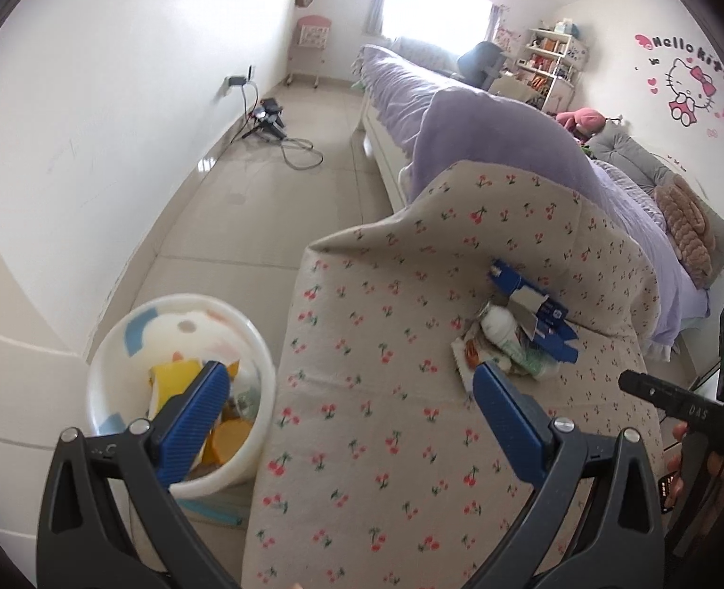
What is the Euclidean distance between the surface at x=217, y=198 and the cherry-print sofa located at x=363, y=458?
91.5 cm
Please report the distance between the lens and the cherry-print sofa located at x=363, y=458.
18.8 cm
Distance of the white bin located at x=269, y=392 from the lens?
20.3 cm
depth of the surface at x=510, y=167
25.1 cm
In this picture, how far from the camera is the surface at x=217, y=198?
83.6 cm
